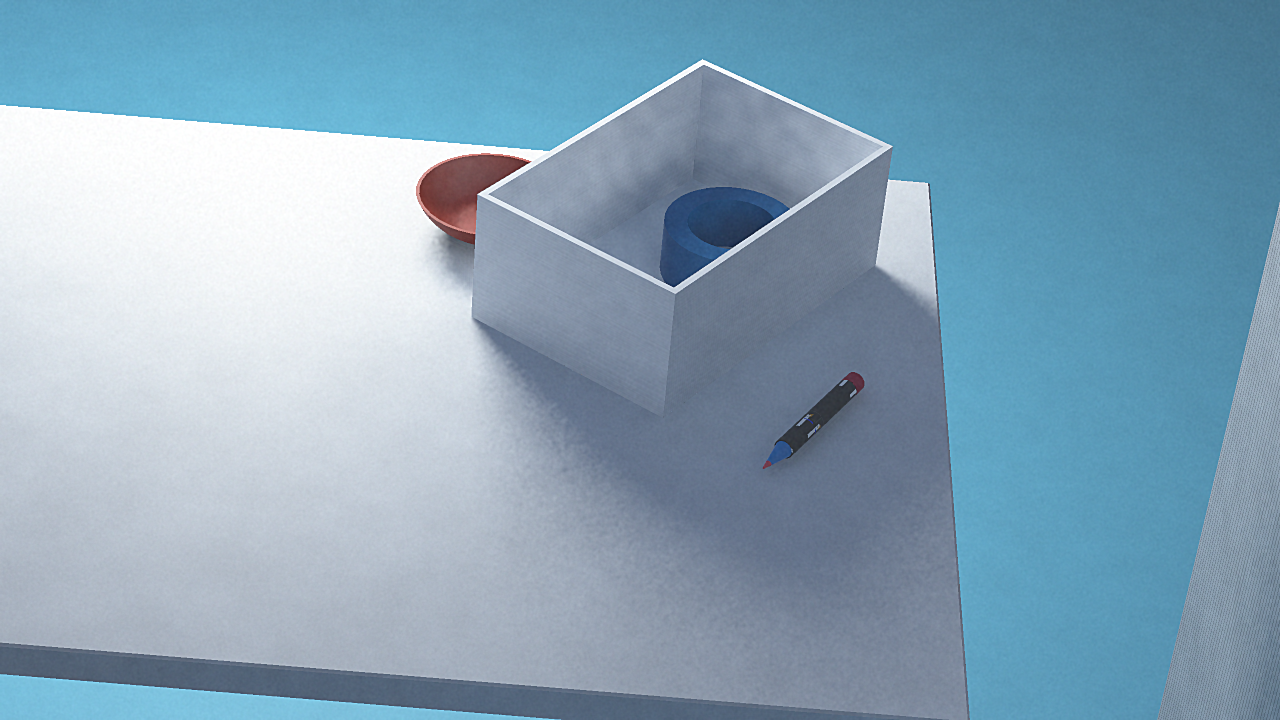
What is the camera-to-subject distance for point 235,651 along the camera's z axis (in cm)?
214.1

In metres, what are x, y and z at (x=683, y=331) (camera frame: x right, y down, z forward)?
(0.034, -0.022, 2.368)

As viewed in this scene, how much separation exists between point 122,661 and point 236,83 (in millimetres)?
1978

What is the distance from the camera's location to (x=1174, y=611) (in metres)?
3.279

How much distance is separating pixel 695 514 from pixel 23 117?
778 mm

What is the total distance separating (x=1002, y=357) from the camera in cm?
364.0

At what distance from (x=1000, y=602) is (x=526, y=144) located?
102.2 cm

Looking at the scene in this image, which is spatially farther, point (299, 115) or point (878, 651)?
point (299, 115)

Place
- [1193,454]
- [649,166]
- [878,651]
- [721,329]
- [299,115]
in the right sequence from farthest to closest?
[299,115], [1193,454], [649,166], [721,329], [878,651]

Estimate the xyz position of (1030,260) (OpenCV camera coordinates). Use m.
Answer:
(0.492, -0.125, 3.816)

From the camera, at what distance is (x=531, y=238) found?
7.895 feet

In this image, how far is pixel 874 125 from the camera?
159.57 inches

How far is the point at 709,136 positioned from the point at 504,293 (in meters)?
0.295

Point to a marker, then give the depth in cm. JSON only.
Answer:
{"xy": [816, 418], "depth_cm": 239.0}

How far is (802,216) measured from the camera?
8.038ft

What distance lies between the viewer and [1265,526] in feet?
8.779

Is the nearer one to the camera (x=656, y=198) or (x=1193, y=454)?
(x=656, y=198)

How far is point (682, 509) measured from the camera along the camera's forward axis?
7.576 feet
